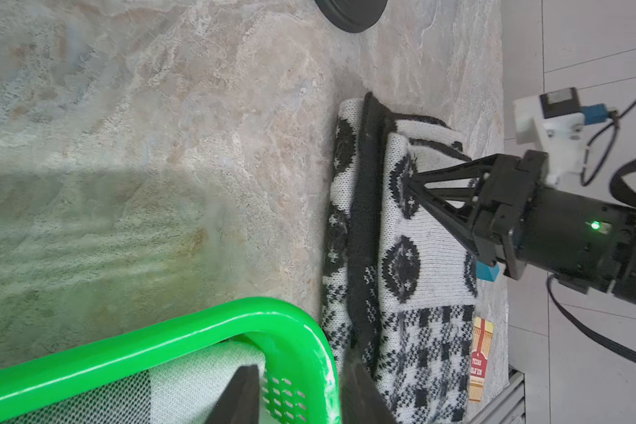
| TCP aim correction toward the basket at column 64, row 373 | left: 9 cm / down: 3 cm |
